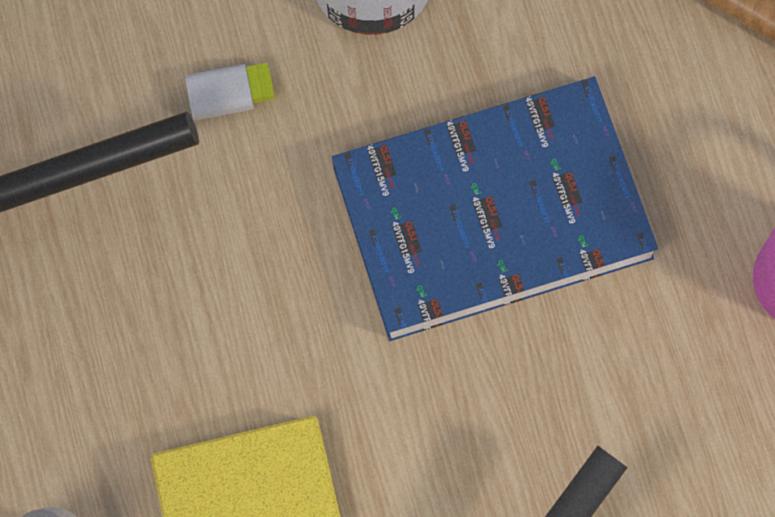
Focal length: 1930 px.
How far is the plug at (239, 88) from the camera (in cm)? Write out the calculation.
True span ≈ 5.5 cm
Edge pixels: (189, 98), (271, 82)
Span in pixels = √((271 − 189)² + (98 − 82)²) = 84 px
Distance from the camera = focal length × true span ÷ span in pixels = 1930 × 5.5 ÷ 84 = 126.4 cm
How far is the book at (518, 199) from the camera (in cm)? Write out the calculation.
True span ≈ 17.9 cm
Edge pixels: (359, 249), (627, 165)
Span in pixels = √((627 − 359)² + (249 − 165)²) = 281 px
Distance from the camera = focal length × true span ÷ span in pixels = 1930 × 17.9 ÷ 281 = 122.9 cm
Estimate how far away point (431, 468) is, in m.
1.204
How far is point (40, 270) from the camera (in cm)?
124.3
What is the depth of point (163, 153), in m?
1.196
